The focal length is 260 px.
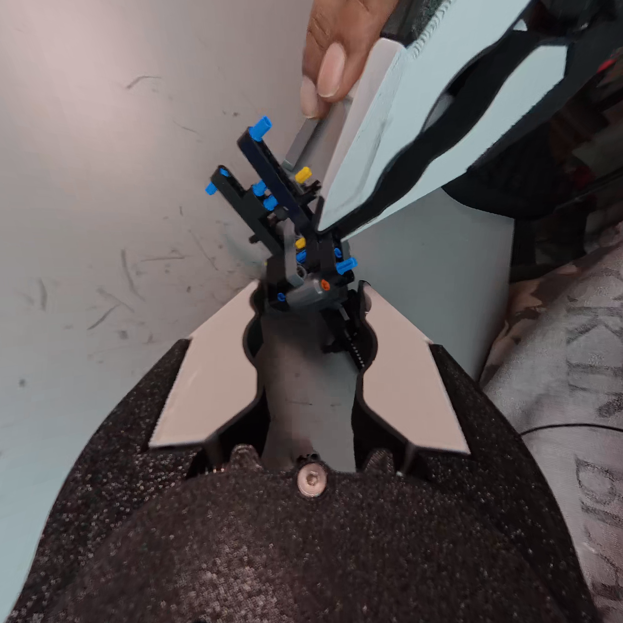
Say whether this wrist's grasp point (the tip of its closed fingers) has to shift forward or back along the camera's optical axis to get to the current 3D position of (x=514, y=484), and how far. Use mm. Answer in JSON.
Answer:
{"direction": "back", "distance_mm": 98}

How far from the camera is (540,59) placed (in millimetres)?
89

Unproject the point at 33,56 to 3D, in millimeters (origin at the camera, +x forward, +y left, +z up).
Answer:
(128, 137, 125)

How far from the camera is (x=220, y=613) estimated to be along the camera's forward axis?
0.037 m

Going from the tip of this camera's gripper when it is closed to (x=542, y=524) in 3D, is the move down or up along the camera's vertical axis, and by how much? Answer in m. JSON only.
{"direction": "down", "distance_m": 0.055}

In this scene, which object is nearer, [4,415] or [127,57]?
[4,415]

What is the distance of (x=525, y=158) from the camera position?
0.259 m

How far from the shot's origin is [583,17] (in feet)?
0.278

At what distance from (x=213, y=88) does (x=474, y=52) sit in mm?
152

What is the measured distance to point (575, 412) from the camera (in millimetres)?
165

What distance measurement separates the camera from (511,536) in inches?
1.87

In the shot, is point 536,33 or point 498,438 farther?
point 536,33

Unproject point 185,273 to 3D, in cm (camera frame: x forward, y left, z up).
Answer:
(14.0, 6.7, 2.0)

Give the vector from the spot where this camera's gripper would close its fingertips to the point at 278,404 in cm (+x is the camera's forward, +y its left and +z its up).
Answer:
(-0.5, 1.9, -6.7)

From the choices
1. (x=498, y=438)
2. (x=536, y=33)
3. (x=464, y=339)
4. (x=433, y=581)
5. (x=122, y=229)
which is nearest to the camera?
(x=433, y=581)

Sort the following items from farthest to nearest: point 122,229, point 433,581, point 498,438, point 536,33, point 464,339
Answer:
point 464,339
point 122,229
point 536,33
point 498,438
point 433,581

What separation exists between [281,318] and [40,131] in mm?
147

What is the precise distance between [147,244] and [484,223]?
0.919 ft

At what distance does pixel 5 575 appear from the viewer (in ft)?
0.318

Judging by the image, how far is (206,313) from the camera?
0.141 metres

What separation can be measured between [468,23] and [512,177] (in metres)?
0.227

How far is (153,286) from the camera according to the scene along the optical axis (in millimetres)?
133

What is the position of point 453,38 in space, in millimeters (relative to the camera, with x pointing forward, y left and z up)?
(75, -41, 78)

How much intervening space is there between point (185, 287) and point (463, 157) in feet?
0.469

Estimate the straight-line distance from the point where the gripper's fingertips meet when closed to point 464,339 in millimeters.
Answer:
145

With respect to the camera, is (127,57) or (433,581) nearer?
(433,581)

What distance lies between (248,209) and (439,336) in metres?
0.168
